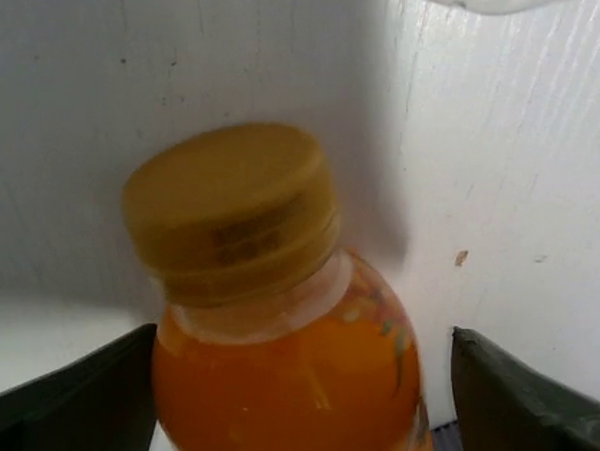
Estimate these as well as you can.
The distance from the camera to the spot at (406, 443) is 120 millimeters.
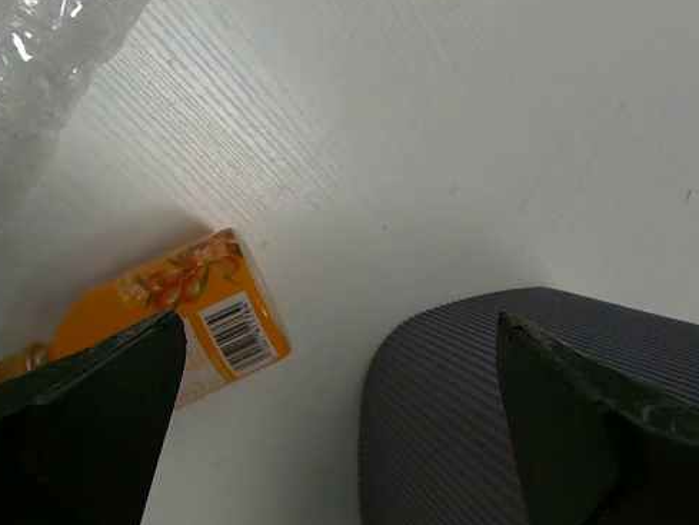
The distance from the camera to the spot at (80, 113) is 243 millimeters.
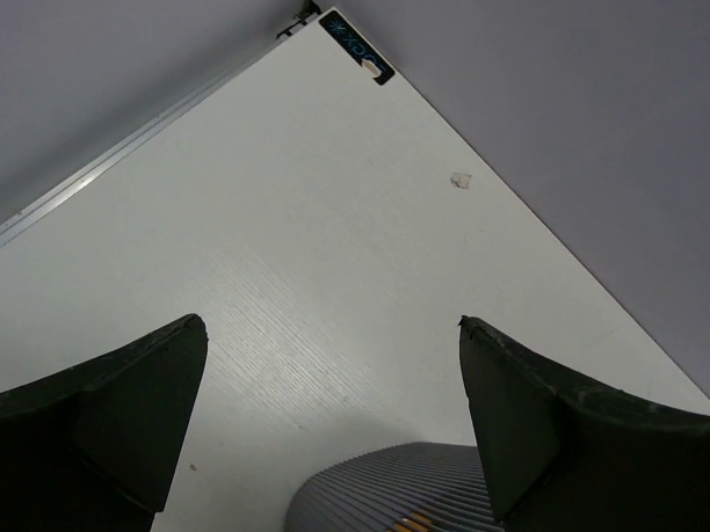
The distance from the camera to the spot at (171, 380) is 119 millimeters.
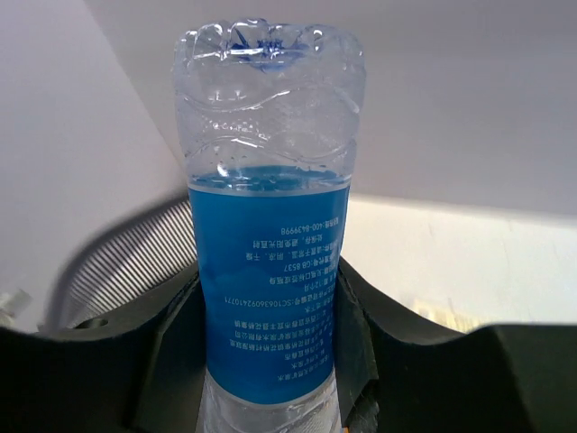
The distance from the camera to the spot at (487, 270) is 563 millimeters.
